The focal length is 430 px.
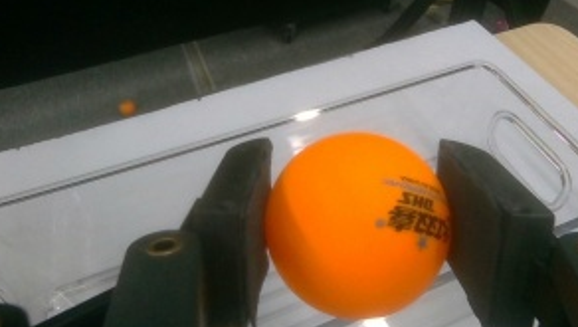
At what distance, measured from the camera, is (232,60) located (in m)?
1.36

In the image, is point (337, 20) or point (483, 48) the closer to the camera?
point (483, 48)

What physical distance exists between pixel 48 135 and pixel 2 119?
0.16 meters

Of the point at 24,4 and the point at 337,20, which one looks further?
the point at 337,20

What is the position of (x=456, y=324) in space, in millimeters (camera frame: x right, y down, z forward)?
(82, 79, 209)

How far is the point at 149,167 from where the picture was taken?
0.19 metres

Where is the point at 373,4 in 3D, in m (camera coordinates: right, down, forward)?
(0.296, -0.556, 1.469)

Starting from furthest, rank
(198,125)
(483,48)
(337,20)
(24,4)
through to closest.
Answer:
(337,20), (24,4), (483,48), (198,125)

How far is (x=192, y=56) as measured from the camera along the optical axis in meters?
1.38

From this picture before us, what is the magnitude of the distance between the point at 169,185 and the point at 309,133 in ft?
0.23

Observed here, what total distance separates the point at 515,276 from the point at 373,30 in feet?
4.83

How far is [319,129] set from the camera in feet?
0.71

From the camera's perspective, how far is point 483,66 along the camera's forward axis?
0.22 metres

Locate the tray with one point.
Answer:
[529,143]

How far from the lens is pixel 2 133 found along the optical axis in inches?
47.79

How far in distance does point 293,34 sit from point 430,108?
4.075ft

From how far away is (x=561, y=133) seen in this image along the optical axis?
18.8 cm

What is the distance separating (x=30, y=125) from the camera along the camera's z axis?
1.23 m

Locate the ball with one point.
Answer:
(357, 224)
